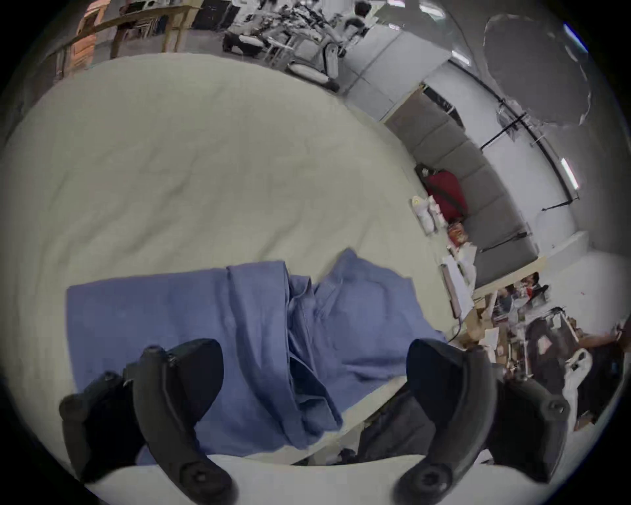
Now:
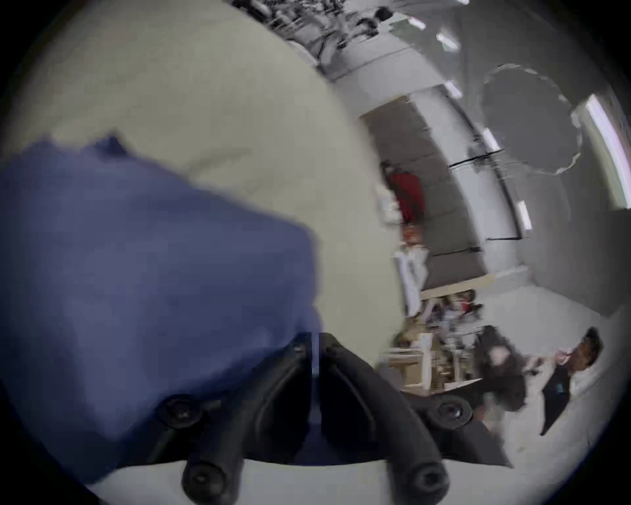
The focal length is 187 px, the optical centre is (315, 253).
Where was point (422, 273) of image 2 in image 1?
[472, 272]
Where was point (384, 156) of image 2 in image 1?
[417, 159]
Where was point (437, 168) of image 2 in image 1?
[471, 155]
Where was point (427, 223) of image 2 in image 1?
[471, 218]
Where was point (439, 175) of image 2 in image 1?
[473, 162]
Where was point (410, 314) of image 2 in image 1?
[462, 317]
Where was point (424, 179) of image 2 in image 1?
[460, 172]
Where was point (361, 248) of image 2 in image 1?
[399, 269]
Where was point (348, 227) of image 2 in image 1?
[385, 254]
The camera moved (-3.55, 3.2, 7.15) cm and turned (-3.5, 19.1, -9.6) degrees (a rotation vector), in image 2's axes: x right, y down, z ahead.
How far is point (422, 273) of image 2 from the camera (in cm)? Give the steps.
Same point in image 1: (472, 272)
Lens distortion: too large to triangulate
Depth by eye ≈ 68.1 cm
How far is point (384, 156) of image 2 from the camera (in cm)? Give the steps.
Same point in image 1: (417, 159)
Lens distortion: too large to triangulate
Depth by eye ≈ 88.8 cm
